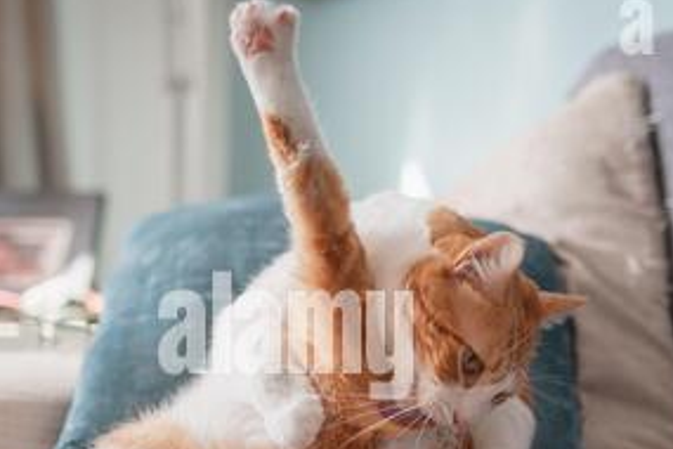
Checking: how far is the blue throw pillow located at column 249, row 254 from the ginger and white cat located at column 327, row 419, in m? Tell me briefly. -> About 0.32 m.
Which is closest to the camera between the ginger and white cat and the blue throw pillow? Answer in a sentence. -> Pretty sure it's the ginger and white cat.
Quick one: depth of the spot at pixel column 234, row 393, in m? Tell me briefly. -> Close to 1.31 m.
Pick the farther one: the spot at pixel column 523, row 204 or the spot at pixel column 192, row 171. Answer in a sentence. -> The spot at pixel column 192, row 171, it's more distant.
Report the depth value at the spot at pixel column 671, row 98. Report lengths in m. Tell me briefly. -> Maybe 1.65 m.
